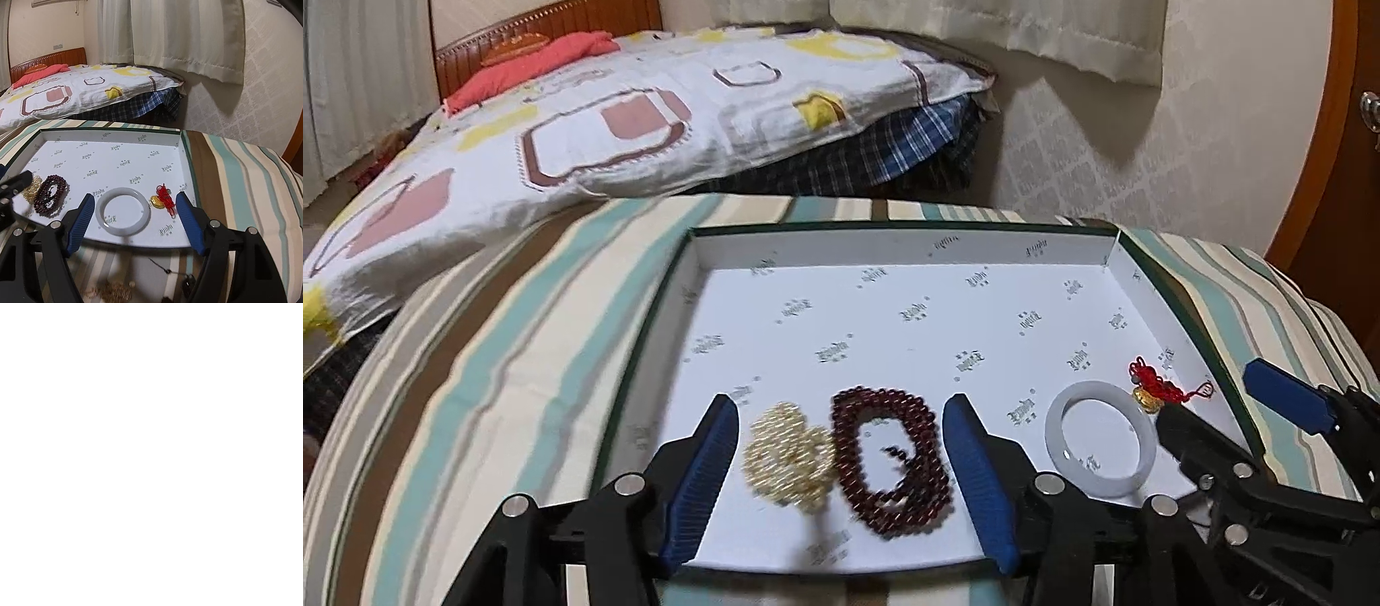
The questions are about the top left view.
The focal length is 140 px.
the depth at point [116, 189] (cm)? Reply in plain English. -> Estimated at 19.2 centimeters.
Work out how far point [177, 277] is from the camera's viewpoint. Report lengths in cm. Reply in plain English. -> 10.9 centimeters.
How far is the charm located at [162, 199] away from point [130, 191] (cm)? Reply in plain English. -> About 4.7 centimeters.
Where along the depth axis is point [130, 191], counting from the camera (cm)? Reply in plain English. -> 19.6 centimeters, roughly.
Distance between point [116, 189] and point [91, 100] please
Report lengths in cm. Reply in plain English. -> My estimate is 53.0 centimeters.
How far from the camera would you say the charm located at [162, 199] is (cm)? Reply in plain English. -> The charm located at [162, 199] sits about 18.5 centimeters away.
